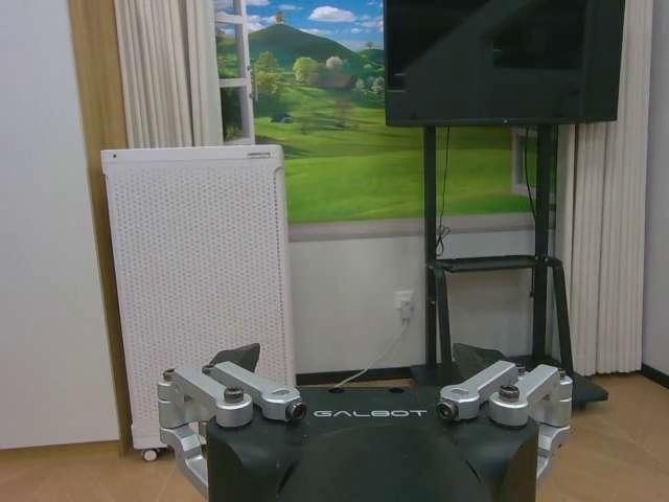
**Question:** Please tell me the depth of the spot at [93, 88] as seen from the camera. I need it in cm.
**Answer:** About 137.8 centimetres.

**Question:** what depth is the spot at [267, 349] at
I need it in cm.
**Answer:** About 140.5 centimetres.

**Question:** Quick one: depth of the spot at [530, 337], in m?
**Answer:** About 2.042 metres.

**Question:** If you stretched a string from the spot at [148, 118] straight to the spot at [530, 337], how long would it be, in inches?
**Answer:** About 78.5 inches.

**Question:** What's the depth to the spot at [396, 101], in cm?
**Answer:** About 157.2 centimetres.

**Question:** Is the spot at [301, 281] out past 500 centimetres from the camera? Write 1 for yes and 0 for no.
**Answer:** 0

